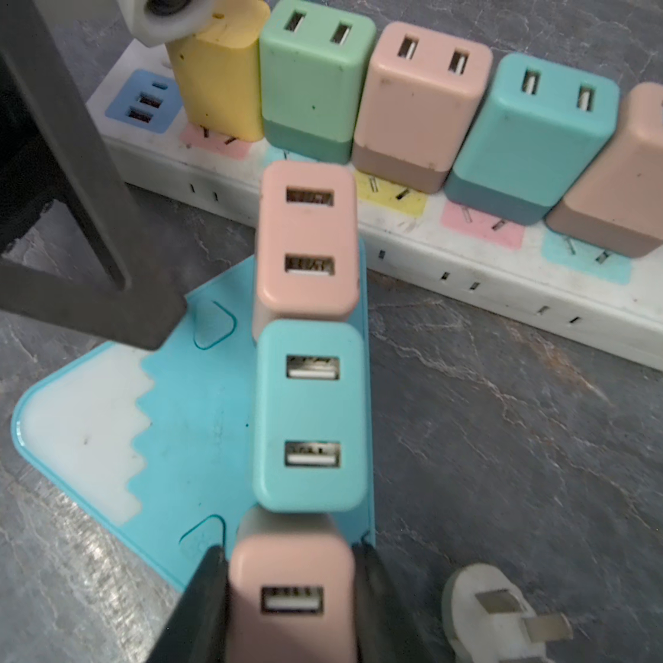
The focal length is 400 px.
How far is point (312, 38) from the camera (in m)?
0.15
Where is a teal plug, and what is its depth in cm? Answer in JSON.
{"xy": [544, 126], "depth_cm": 13.4}
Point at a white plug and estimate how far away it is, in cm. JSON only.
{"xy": [496, 632], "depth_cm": 13.0}
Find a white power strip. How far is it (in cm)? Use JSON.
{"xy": [658, 309], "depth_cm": 15.5}
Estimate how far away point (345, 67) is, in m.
0.14
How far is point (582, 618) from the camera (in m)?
0.15
